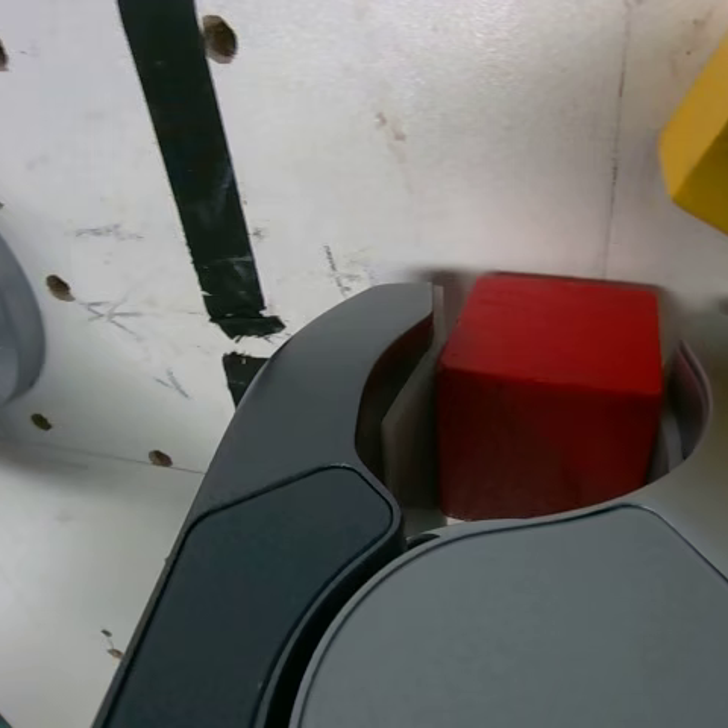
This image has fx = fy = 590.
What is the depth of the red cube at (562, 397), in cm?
10.3
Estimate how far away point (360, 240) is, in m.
0.15
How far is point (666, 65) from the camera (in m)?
0.11
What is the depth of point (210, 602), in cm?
6.3
